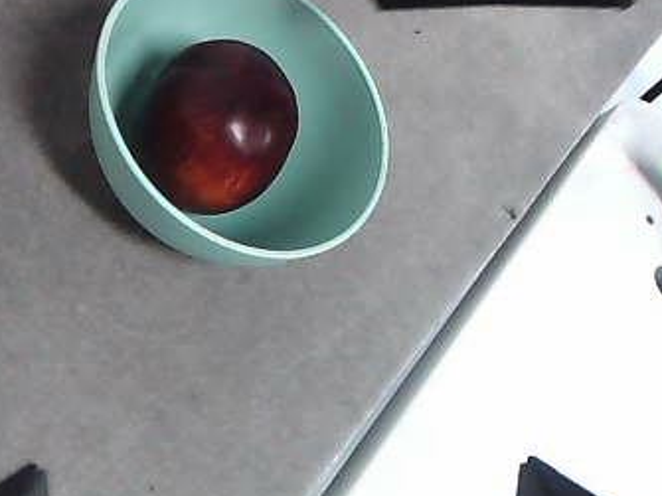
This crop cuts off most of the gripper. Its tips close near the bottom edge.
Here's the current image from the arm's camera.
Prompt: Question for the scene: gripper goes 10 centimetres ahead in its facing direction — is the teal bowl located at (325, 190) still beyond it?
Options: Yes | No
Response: Yes

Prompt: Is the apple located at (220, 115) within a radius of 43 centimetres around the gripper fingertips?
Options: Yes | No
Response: Yes

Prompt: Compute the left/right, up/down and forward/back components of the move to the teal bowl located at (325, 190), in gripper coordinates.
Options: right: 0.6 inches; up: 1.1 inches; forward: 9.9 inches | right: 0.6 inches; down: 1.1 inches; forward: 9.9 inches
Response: right: 0.6 inches; down: 1.1 inches; forward: 9.9 inches

